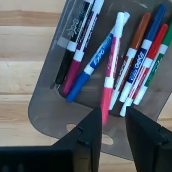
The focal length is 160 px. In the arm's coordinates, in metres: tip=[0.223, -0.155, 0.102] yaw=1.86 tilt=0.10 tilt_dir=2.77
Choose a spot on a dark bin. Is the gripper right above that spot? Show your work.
Dark bin: pixel (47, 114)
Where the gripper would land: (102, 77)
Offset right in the picture ≈ -0.081 m
Offset up in the picture ≈ -0.057 m
Picture right, in the arm's axes = (cos(yaw), sin(yaw)) = (cos(1.86), sin(1.86)) = (-0.285, 0.958)
Picture up, in the arm's axes = (-sin(yaw), cos(yaw)) = (-0.958, -0.285)
Move = offset right × picture right + offset up × picture up = -0.081 × (-0.285, 0.958) + (-0.057) × (-0.958, -0.285) = (0.078, -0.061) m
New position = tip + move = (0.223, -0.155) + (0.078, -0.061) = (0.301, -0.216) m
Distance to move = √(0.078² + (-0.061)²) = 0.099 m
Lined up (within 0.02 m)? 0.099 ≥ 0.02, so no
